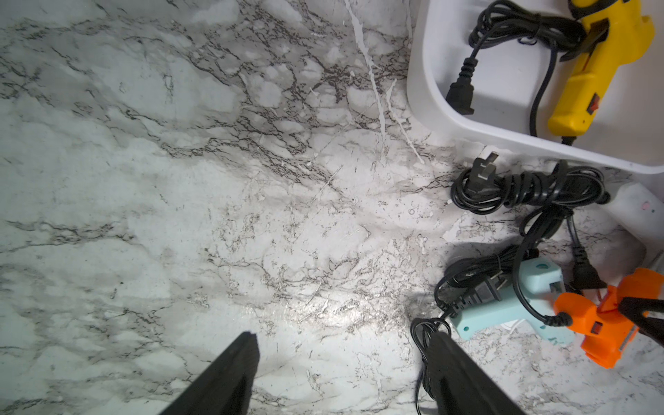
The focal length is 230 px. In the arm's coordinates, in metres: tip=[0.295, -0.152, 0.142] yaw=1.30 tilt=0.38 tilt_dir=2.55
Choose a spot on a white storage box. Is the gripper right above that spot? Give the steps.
White storage box: at (441, 36)
Spot straight below the gripper: (321, 250)
Error right in the picture ≈ 0.112 m
Error up in the picture ≈ 0.188 m
Picture right, in the arm's axes = (cos(yaw), sin(yaw)) = (cos(1.30), sin(1.30)) = (0.267, 0.964)
Picture up, in the arm's axes = (-sin(yaw), cos(yaw)) = (-0.964, 0.267)
Move = error right * picture right + error up * picture up = 0.112 * (0.267, 0.964) + 0.188 * (-0.964, 0.267) = (-0.151, 0.158) m
Goal = tip + move = (0.295, -0.152) + (-0.151, 0.158) = (0.144, 0.006) m
Length of the move = sqrt((-0.151)^2 + 0.158^2) = 0.219 m
Lined up (within 0.02 m)? 0.219 >= 0.02, so no
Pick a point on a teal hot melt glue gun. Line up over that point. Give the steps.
Teal hot melt glue gun: at (540, 274)
Spot straight below the gripper: (321, 250)
Error right in the picture ≈ 0.201 m
Error up in the picture ≈ -0.018 m
Picture right, in the arm's axes = (cos(yaw), sin(yaw)) = (cos(1.30), sin(1.30)) = (0.267, 0.964)
Picture up, in the arm's axes = (-sin(yaw), cos(yaw)) = (-0.964, 0.267)
Move = error right * picture right + error up * picture up = 0.201 * (0.267, 0.964) + (-0.018) * (-0.964, 0.267) = (0.071, 0.189) m
Goal = tip + move = (0.295, -0.152) + (0.071, 0.189) = (0.366, 0.037) m
Length of the move = sqrt(0.071^2 + 0.189^2) = 0.202 m
Already lined up (within 0.02 m)? 0.202 >= 0.02, so no
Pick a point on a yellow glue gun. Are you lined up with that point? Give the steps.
Yellow glue gun: at (586, 82)
Spot straight below the gripper: (321, 250)
Error right in the picture ≈ 0.227 m
Error up in the picture ≈ 0.142 m
Picture right, in the arm's axes = (cos(yaw), sin(yaw)) = (cos(1.30), sin(1.30)) = (0.267, 0.964)
Picture up, in the arm's axes = (-sin(yaw), cos(yaw)) = (-0.964, 0.267)
Move = error right * picture right + error up * picture up = 0.227 * (0.267, 0.964) + 0.142 * (-0.964, 0.267) = (-0.076, 0.257) m
Goal = tip + move = (0.295, -0.152) + (-0.076, 0.257) = (0.219, 0.105) m
Length of the move = sqrt((-0.076)^2 + 0.257^2) = 0.268 m
Lined up (within 0.02 m)? 0.268 >= 0.02, so no
